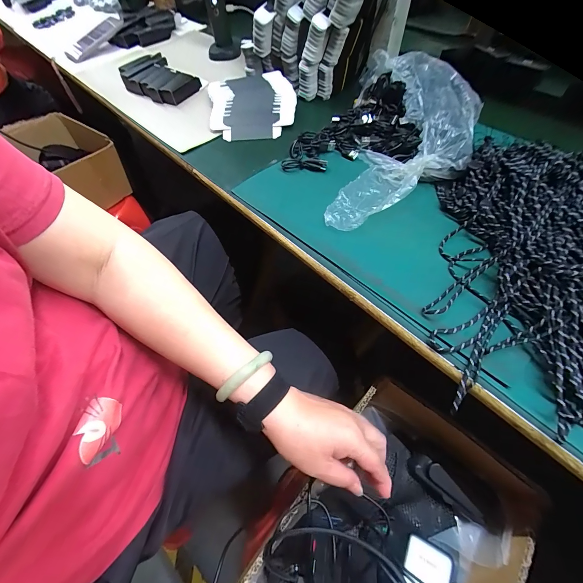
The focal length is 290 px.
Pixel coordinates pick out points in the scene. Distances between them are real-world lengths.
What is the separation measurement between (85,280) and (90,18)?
1392mm

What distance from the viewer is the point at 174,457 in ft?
1.129

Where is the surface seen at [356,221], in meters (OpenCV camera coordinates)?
(0.084, -0.090, 0.374)

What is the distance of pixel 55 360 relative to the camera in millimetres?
239

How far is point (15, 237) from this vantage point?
218 millimetres

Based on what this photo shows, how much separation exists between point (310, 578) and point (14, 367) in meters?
0.373

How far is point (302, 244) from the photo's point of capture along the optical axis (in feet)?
1.215

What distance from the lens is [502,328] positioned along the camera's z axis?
28.8 cm

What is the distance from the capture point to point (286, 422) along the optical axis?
27.5 cm

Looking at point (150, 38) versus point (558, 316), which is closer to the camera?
point (558, 316)

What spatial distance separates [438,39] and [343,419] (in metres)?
0.966

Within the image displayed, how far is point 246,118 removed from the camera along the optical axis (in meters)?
0.544

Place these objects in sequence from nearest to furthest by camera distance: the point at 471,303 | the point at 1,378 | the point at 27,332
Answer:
the point at 1,378 → the point at 27,332 → the point at 471,303

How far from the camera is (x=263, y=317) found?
0.786 meters

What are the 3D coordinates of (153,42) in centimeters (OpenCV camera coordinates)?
(-40.5, -73.0, 85.1)

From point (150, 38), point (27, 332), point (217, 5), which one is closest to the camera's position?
point (27, 332)

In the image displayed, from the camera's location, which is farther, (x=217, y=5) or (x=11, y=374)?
(x=217, y=5)

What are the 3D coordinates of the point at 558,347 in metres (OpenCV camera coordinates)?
(0.237, 0.050, 0.258)

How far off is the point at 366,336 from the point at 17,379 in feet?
2.132

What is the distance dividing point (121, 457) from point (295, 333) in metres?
0.278

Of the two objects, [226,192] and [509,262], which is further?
[226,192]

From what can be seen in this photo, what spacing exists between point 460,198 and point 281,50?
1.617 feet

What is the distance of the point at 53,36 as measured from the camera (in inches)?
44.66
